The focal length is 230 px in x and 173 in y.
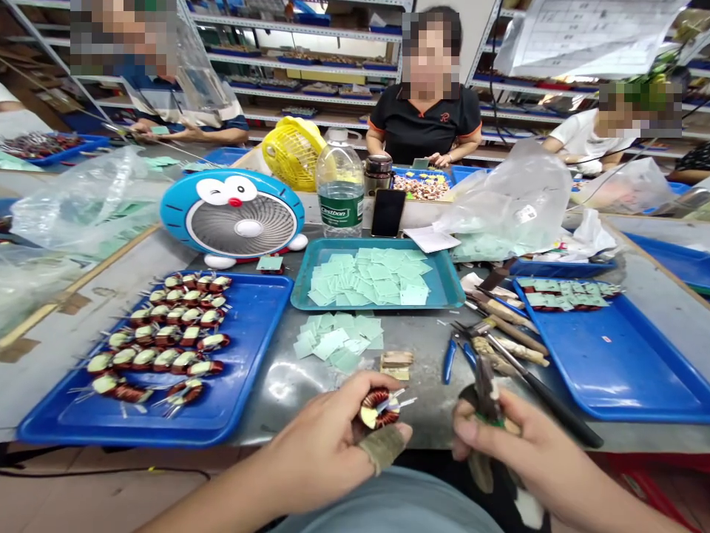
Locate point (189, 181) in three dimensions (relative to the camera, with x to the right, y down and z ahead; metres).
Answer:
(-0.258, -0.178, 0.391)

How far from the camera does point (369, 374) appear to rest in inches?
9.15

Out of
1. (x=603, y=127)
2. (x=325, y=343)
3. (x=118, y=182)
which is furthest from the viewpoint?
(x=603, y=127)

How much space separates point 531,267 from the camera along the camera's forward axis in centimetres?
51.6

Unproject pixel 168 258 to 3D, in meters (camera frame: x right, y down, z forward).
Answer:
(-0.370, -0.022, 0.505)

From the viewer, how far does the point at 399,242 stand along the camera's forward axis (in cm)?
58.6

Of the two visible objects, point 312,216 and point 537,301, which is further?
point 312,216

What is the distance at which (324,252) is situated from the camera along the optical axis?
59.2 cm

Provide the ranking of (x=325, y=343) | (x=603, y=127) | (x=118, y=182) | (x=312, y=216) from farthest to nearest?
1. (x=603, y=127)
2. (x=312, y=216)
3. (x=118, y=182)
4. (x=325, y=343)

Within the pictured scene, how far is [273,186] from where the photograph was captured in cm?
44.9

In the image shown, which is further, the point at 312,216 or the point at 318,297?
the point at 312,216

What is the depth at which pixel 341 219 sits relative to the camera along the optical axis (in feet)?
1.750

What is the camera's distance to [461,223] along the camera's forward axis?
0.462 metres

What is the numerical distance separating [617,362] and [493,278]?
294 mm

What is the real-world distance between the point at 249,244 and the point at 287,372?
324 millimetres

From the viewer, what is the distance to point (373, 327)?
17.38 inches

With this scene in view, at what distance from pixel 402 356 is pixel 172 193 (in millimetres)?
494

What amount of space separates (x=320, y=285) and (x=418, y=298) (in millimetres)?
208

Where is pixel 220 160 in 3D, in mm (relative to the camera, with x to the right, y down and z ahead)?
(-551, -586, 1016)

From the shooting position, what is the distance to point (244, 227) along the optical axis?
464 mm

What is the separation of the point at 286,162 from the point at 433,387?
28.93 inches

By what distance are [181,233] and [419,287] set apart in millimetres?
465

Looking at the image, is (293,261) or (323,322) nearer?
(323,322)
